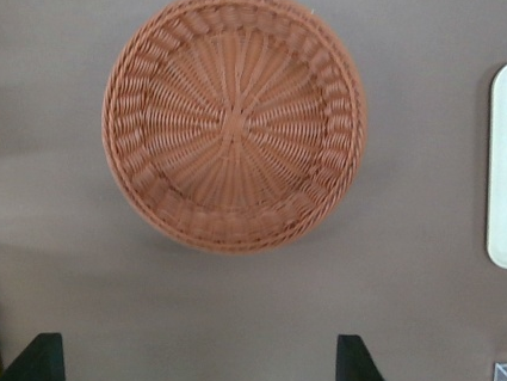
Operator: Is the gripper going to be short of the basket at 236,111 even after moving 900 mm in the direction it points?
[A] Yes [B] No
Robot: [B]
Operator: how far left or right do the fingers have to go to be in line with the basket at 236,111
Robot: right 0.5 in
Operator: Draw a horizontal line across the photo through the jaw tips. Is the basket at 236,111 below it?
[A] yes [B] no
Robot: [B]
